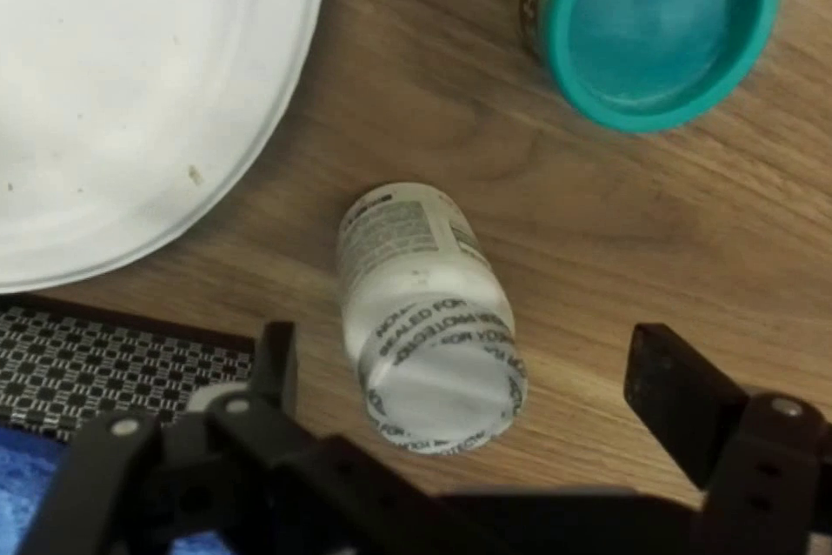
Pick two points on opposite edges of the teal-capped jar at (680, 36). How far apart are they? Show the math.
True span ≈ 5.0 cm
Edge pixels: (540, 36), (768, 36)
Span in pixels = 768 - 540 = 228 px
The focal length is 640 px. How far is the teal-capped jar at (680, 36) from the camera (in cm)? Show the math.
Distance = focal length · true span / span in pixels = 640 · 5.0 / 228 = 14.0 cm
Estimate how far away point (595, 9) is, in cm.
14.6
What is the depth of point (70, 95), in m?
0.20
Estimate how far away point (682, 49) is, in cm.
15.0
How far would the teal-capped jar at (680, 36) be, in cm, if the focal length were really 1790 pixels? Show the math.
Distance = focal length · true span / span in pixels = 1790 · 5.0 / 228 = 39.3 cm
